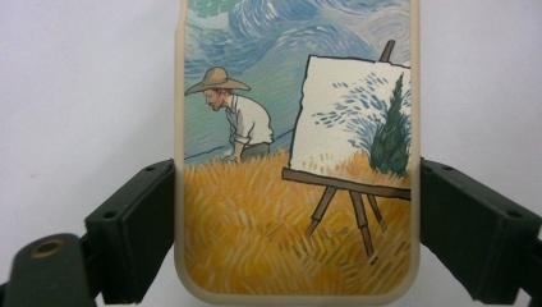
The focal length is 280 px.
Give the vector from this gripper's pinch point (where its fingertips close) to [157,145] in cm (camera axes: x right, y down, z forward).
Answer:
(-7.5, -1.3, 4.8)

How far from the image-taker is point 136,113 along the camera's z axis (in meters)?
0.170

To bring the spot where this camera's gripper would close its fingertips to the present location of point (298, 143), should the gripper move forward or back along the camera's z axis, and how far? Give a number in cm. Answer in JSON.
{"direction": "back", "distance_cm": 3.3}

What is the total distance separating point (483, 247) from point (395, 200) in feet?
0.078

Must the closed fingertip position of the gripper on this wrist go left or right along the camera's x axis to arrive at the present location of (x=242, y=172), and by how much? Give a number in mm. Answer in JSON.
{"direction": "left", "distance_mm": 18}

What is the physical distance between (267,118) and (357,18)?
0.039 metres

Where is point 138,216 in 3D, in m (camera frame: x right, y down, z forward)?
(-0.031, 0.015, 0.065)

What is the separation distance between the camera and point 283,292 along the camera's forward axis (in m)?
0.080

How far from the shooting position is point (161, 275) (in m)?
0.133

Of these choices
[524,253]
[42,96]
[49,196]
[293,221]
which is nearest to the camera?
[524,253]

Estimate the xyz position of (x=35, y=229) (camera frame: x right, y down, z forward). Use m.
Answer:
(-0.127, 0.041, 0.148)

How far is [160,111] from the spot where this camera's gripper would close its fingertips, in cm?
10.0

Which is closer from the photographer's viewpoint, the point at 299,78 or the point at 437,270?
the point at 299,78

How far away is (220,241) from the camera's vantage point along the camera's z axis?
8.0 centimetres

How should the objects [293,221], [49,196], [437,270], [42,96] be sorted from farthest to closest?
[42,96]
[49,196]
[437,270]
[293,221]

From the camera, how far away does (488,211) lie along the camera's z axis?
6.1 cm

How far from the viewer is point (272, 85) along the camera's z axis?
0.265 feet

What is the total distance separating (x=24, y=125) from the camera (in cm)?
17.1

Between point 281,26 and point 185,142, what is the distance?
4.4 centimetres

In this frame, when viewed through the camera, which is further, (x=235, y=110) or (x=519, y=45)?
(x=519, y=45)

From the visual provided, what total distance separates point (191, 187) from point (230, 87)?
0.031m

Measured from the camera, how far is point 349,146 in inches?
3.17

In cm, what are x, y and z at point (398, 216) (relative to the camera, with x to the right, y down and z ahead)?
(3.7, 1.9, 8.2)

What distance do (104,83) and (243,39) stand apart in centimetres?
14.0

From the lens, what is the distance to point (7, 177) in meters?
0.160

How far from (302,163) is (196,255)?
4.1 cm
